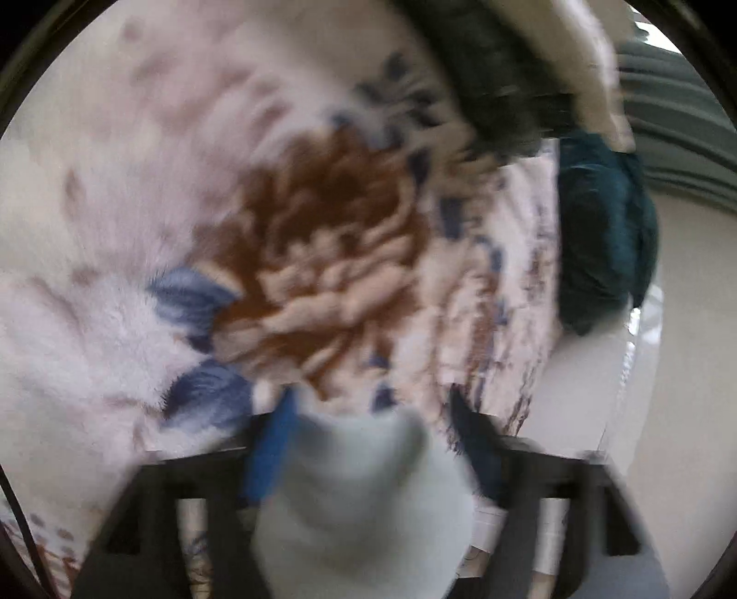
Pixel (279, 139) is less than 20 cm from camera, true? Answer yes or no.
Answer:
Yes.
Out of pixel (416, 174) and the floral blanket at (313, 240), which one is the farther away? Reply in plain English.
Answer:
It's pixel (416, 174).
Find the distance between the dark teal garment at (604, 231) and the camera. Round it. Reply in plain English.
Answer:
It's about 48 cm away.
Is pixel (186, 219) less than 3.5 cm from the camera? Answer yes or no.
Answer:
No.
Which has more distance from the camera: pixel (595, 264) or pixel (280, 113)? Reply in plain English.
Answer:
It would be pixel (595, 264).
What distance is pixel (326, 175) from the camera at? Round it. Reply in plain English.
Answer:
I'd estimate 12 cm.
